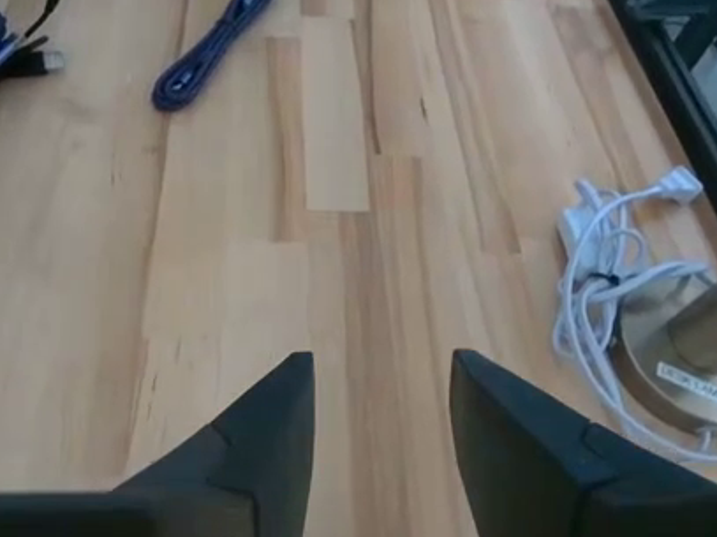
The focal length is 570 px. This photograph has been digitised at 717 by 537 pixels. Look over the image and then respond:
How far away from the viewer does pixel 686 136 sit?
45.2 centimetres

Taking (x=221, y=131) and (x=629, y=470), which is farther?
(x=221, y=131)

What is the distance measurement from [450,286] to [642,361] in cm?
11.4

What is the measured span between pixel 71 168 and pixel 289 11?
0.758ft

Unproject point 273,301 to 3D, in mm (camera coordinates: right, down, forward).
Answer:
(-49, 19, 329)

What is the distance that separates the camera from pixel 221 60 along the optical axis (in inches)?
17.09

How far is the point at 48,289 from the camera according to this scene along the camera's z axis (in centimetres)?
31.3

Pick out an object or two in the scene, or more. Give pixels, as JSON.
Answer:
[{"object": "white cord", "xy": [603, 291]}]

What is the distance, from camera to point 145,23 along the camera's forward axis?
0.45 meters

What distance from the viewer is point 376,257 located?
0.36 m

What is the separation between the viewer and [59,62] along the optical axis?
0.40 m

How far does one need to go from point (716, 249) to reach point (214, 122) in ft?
1.17

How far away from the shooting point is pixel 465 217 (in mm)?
384

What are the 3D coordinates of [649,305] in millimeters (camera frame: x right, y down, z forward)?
(171, 22, 342)

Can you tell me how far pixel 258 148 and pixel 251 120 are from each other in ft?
0.09

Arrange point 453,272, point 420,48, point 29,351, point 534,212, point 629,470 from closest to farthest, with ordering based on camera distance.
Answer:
1. point 629,470
2. point 29,351
3. point 453,272
4. point 534,212
5. point 420,48

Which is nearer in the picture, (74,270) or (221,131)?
(74,270)

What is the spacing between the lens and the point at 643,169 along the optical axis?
0.43 metres
